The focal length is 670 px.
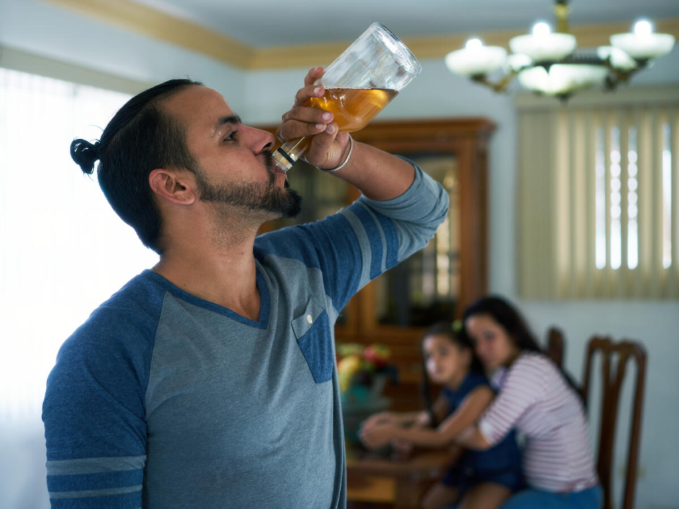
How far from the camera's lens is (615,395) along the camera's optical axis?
2418 mm

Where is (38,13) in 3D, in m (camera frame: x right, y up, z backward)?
(-1.29, 1.04, -2.88)

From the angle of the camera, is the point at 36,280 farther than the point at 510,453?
Yes

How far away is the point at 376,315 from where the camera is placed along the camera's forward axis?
3.82 metres

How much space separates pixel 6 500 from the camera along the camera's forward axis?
2801mm

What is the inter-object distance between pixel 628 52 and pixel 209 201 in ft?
5.86

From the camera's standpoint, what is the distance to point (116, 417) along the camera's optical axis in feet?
2.70

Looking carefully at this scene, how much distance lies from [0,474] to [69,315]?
27.8 inches

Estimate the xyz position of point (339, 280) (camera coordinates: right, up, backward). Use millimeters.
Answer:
(1, -47, -1193)

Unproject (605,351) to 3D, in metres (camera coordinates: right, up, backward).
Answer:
(1.01, -0.37, -2.54)

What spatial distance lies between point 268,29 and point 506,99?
1.45 meters

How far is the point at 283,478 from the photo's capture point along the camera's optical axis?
0.93m

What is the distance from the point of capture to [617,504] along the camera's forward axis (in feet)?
13.1

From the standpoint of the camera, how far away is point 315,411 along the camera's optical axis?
1.01 meters

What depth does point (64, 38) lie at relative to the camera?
3016 mm

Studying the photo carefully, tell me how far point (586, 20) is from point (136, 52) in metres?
2.41

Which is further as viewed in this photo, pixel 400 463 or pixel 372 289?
pixel 372 289

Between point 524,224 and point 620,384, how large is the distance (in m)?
1.65

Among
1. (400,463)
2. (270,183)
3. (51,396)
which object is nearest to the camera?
(51,396)

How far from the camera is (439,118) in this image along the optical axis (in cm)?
383

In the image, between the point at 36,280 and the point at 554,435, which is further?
the point at 36,280

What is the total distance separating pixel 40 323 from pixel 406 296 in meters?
1.91

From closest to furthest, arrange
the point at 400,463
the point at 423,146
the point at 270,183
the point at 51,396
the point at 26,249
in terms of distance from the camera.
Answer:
the point at 51,396, the point at 270,183, the point at 400,463, the point at 26,249, the point at 423,146
